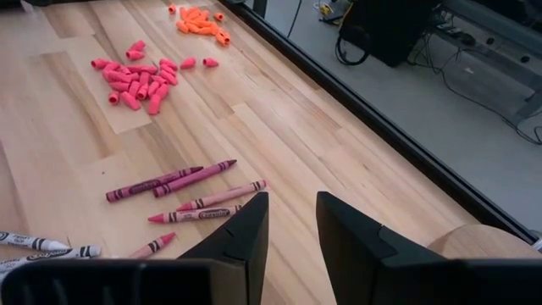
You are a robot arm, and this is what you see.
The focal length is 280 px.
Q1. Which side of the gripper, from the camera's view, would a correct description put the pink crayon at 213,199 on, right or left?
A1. Left

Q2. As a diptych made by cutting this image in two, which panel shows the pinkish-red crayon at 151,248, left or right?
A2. Left

